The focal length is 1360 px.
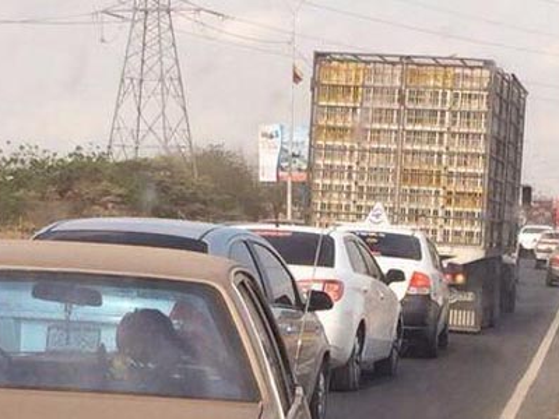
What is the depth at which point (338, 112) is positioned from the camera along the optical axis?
22006 millimetres

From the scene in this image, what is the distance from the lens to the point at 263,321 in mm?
5419

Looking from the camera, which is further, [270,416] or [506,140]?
[506,140]

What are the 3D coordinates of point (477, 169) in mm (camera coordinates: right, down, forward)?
(3201, -645, 21996)

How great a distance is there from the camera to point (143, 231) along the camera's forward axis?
348 inches

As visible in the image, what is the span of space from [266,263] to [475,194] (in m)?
13.2

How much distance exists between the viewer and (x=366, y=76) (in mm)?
21907

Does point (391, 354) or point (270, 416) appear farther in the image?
point (391, 354)

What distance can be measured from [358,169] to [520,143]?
18.2ft

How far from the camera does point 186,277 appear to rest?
194 inches

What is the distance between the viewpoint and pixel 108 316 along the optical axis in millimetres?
4972

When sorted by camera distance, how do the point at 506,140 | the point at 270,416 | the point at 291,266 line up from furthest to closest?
1. the point at 506,140
2. the point at 291,266
3. the point at 270,416

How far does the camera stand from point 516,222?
88.2 feet

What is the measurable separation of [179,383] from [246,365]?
0.80ft

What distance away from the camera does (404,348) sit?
1733cm

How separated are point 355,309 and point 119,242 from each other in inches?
164

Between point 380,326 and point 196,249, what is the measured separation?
5.46 meters

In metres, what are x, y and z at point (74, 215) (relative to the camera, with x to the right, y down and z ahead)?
(-6.34, 0.19, 42.20)

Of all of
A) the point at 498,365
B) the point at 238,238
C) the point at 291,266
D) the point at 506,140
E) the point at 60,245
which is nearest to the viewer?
the point at 60,245

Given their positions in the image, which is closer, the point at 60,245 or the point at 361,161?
the point at 60,245

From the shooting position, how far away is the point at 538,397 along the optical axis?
13.5 m

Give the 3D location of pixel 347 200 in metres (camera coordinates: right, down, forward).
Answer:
(1.14, -0.15, 22.93)

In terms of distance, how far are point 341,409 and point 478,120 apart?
1075 cm
